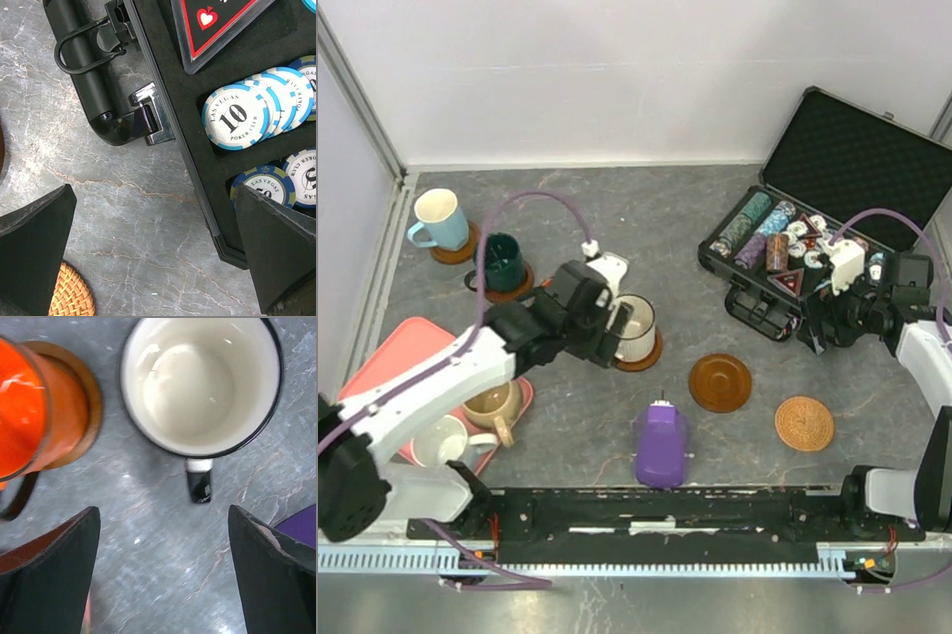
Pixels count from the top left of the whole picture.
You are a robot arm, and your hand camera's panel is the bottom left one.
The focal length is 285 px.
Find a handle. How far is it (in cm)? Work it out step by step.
Pixel: (199, 479)
Opposite edges: (187, 481), (210, 481)
Size in the image = 210 - 187 = 23 px
Physical size ≈ 1.4 cm
Depth = focal length * physical size / size in the image = 285 * 1.4 / 23 = 17.3 cm
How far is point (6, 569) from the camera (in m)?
0.073
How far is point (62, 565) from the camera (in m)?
0.096
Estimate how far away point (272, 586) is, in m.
0.087
